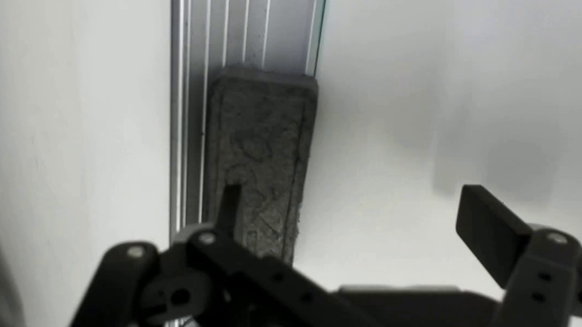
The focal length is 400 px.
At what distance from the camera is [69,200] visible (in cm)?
47.0

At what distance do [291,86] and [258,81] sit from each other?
0.61 inches

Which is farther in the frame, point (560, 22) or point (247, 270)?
point (560, 22)

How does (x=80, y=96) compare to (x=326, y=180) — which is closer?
(x=326, y=180)

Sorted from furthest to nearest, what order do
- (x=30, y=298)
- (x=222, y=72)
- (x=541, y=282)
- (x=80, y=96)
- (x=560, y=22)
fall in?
1. (x=30, y=298)
2. (x=80, y=96)
3. (x=222, y=72)
4. (x=560, y=22)
5. (x=541, y=282)

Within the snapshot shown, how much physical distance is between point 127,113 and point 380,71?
0.226m

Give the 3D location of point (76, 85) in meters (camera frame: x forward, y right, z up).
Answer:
(0.381, -0.210, 0.077)

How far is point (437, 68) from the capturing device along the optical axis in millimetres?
180

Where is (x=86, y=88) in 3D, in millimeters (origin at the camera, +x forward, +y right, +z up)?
(369, -193, 71)

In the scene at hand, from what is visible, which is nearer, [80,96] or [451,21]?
[451,21]

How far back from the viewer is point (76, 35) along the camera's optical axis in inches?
14.02

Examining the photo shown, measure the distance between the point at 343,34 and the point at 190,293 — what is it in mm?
144

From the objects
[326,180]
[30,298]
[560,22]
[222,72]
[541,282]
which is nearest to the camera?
[541,282]

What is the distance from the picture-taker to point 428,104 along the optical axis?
187 mm

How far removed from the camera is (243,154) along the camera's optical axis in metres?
0.183

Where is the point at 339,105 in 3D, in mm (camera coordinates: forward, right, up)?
(211, 25, 31)

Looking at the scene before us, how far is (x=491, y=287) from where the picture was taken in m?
0.197

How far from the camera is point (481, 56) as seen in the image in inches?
6.71

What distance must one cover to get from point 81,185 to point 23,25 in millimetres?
194

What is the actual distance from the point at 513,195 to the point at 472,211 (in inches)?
1.51

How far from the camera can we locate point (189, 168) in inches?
7.43

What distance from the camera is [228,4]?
186mm

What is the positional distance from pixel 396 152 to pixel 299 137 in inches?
2.00
